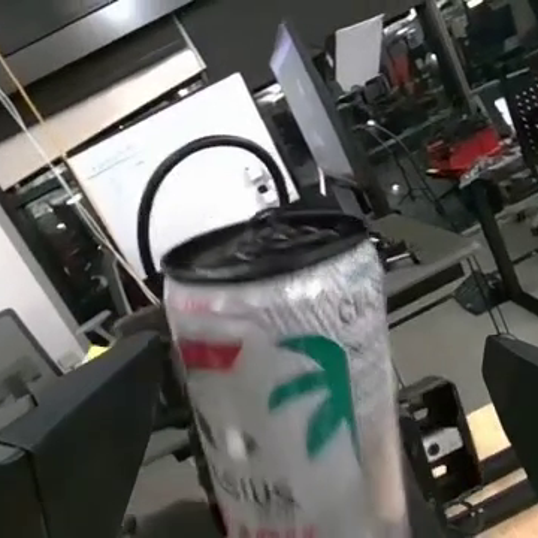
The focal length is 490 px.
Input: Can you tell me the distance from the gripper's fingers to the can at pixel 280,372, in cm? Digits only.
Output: 1.4
